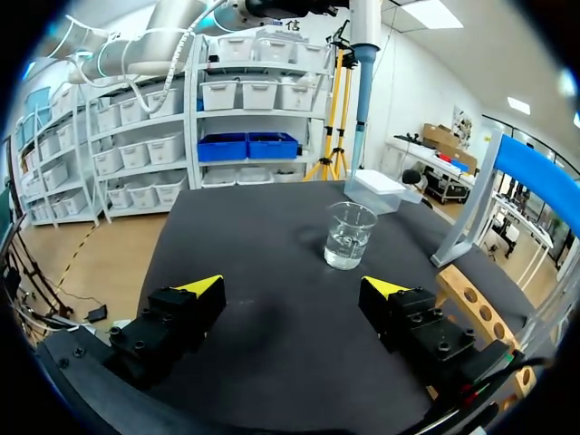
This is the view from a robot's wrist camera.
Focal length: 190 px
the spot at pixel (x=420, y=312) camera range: 60 millimetres.
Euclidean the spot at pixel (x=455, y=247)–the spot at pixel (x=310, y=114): 1513 millimetres.
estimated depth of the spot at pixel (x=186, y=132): 1292 millimetres.
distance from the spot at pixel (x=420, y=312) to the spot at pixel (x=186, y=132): 1693 millimetres.
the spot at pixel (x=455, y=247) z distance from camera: 293 millimetres.
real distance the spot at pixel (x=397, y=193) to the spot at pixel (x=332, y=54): 1572 millimetres.
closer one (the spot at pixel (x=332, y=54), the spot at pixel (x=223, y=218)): The spot at pixel (x=223, y=218).
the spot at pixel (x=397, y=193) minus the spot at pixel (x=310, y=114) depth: -1085 millimetres.
